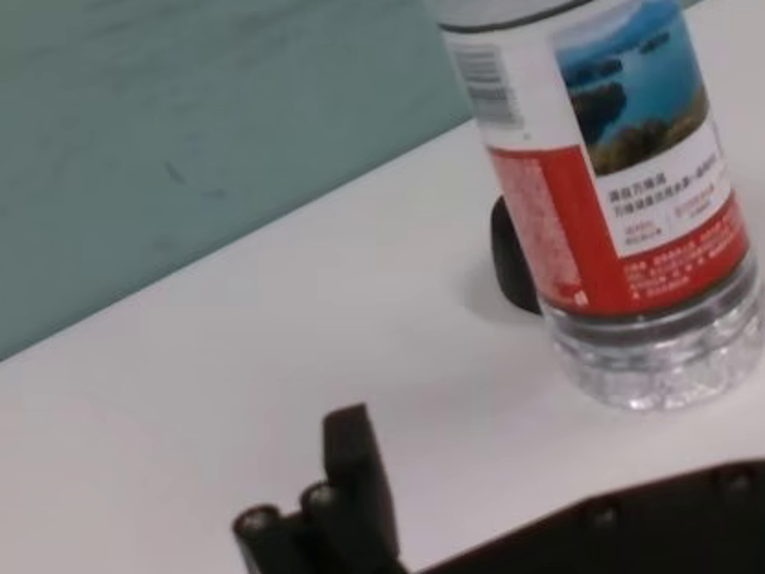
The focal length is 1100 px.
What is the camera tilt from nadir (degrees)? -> 65
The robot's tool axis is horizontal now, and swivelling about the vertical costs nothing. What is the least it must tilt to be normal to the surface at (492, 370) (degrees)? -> 90
